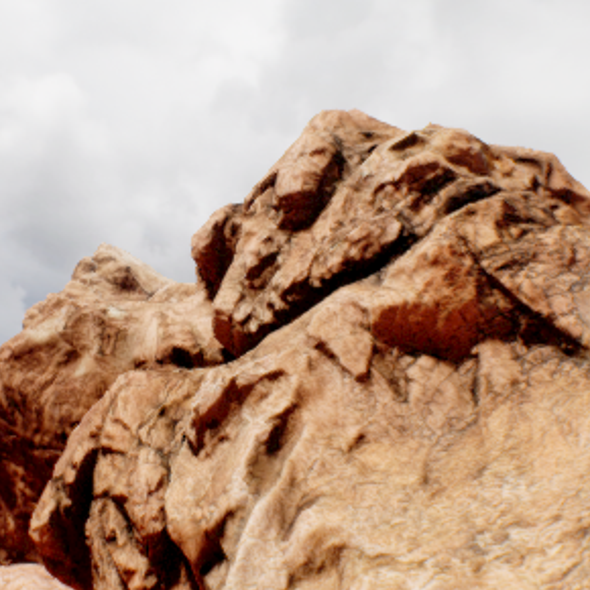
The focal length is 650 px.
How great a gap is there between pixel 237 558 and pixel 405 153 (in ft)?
51.5

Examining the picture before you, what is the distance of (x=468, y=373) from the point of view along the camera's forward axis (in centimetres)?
2095

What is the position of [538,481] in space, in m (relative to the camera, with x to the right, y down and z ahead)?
(5.64, 4.46, 17.39)

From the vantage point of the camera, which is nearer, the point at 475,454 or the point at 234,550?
the point at 234,550

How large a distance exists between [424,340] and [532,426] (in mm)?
3653

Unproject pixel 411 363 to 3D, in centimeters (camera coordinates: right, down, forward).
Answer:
(326, 199, 2048)

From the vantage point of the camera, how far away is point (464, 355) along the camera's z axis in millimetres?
21085

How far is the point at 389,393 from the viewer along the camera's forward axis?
1955 centimetres

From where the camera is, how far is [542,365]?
21.4 metres

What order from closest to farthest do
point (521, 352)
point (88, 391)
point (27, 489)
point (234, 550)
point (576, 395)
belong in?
point (234, 550) → point (576, 395) → point (521, 352) → point (88, 391) → point (27, 489)

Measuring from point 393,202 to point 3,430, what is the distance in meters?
24.1

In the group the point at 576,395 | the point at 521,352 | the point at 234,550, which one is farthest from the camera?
the point at 521,352

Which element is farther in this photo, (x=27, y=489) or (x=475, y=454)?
(x=27, y=489)

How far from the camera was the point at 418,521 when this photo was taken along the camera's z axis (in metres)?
16.1

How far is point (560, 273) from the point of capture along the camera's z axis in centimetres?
2287

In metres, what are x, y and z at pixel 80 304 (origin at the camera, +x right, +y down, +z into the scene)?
(-26.12, 1.16, 75.47)

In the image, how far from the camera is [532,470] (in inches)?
697

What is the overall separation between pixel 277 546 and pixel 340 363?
597 centimetres

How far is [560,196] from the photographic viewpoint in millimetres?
31693

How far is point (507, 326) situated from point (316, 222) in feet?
23.2

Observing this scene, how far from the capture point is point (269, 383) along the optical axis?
730 inches

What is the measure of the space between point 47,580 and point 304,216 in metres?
20.9

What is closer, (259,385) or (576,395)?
(259,385)
